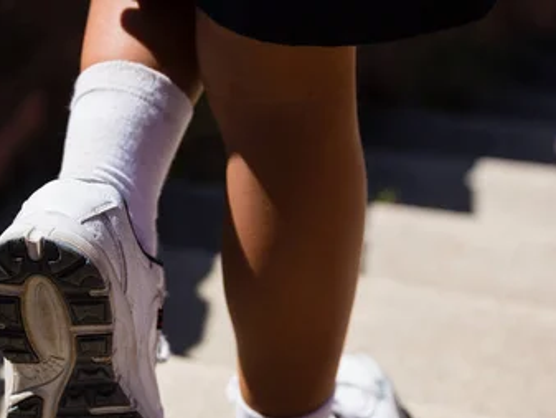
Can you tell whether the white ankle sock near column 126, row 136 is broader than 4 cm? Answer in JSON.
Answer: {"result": true}
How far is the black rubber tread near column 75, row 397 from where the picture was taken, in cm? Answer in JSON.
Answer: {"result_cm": 109.6}
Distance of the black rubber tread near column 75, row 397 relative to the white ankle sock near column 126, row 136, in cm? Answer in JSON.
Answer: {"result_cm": 17.1}
